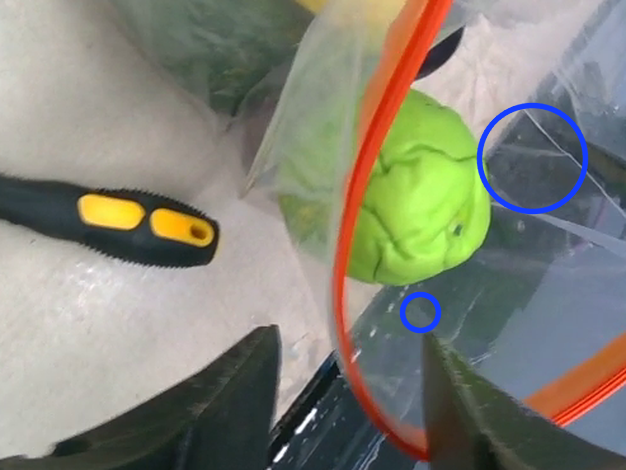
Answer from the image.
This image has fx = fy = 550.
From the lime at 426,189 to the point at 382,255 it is 24 mm.
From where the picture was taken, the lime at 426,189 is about 159 mm away.
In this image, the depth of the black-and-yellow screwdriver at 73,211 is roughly 215 mm.
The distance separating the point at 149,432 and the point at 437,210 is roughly 108 mm.
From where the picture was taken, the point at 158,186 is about 257 mm away.
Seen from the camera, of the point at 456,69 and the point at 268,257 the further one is the point at 456,69.
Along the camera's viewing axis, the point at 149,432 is 80 mm out.
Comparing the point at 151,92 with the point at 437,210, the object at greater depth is the point at 151,92.
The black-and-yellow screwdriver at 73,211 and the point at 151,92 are 66 mm apart.
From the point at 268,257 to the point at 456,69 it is 191 mm.
